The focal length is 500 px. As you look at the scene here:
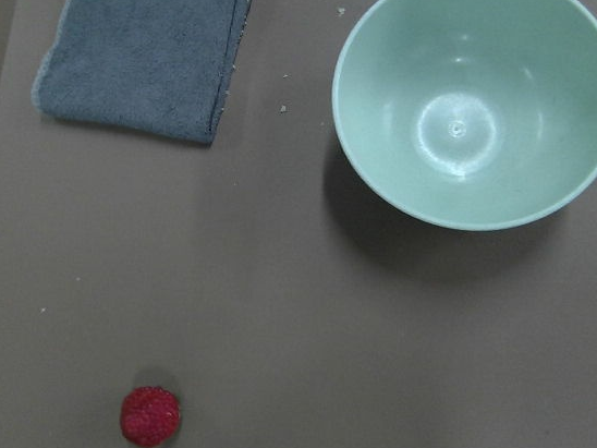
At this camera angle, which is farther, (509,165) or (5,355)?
(5,355)

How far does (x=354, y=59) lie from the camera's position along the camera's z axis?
0.838ft

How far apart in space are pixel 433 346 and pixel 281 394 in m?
0.089

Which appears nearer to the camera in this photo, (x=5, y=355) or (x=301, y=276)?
(x=301, y=276)

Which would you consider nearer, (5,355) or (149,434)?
(149,434)

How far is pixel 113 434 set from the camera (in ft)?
0.984

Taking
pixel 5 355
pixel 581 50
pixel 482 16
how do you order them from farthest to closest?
pixel 5 355 → pixel 482 16 → pixel 581 50

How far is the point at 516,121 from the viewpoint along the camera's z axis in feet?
0.913

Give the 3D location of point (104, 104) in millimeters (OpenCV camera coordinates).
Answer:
(-121, -75, 316)

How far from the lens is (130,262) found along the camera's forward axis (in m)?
0.315

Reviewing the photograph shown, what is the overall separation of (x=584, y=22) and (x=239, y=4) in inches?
7.84

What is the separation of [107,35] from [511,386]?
12.74 inches

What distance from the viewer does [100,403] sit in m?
0.304

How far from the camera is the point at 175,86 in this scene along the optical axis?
0.315 m

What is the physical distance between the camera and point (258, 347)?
0.962 feet

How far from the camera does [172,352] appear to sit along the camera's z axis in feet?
0.989

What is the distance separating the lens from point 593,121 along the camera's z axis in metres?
0.236

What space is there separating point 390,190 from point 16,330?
248 mm

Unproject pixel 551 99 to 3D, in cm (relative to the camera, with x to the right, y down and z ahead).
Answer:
(13.5, -6.6, 26.3)

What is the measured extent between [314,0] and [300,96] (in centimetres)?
6.5

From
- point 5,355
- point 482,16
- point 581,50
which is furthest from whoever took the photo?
point 5,355

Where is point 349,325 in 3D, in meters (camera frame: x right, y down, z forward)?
(0.029, 0.057, 0.286)

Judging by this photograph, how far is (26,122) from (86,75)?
5.8cm
